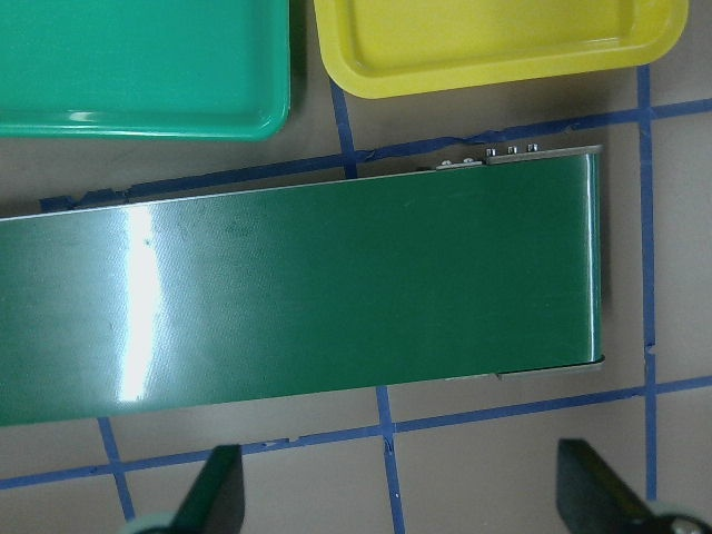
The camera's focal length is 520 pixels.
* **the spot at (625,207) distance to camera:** 423mm.
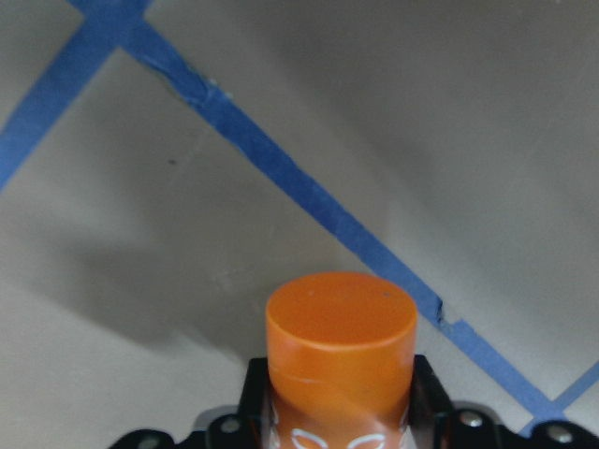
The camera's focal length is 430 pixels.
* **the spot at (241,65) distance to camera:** 132mm.
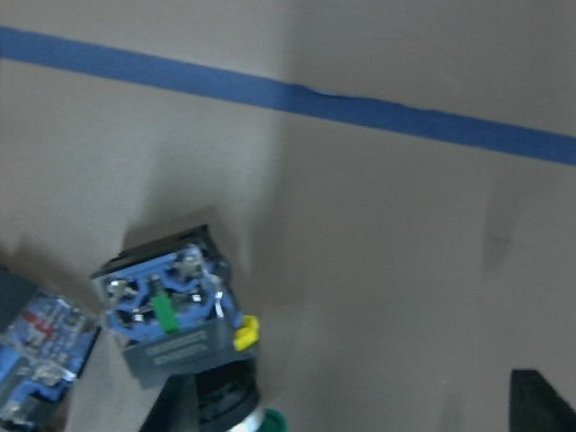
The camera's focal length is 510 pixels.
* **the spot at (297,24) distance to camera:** 172mm.
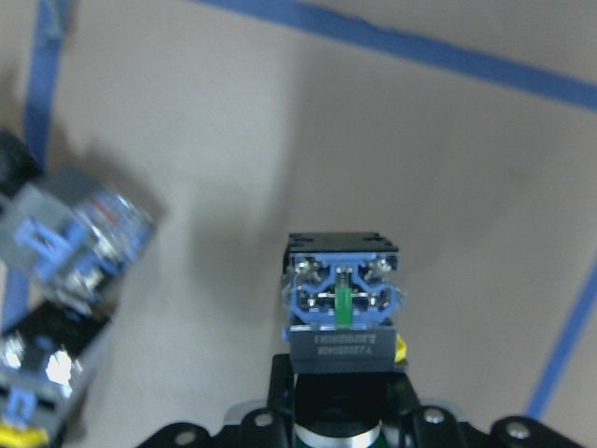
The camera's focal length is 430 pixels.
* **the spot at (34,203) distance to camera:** 132mm.
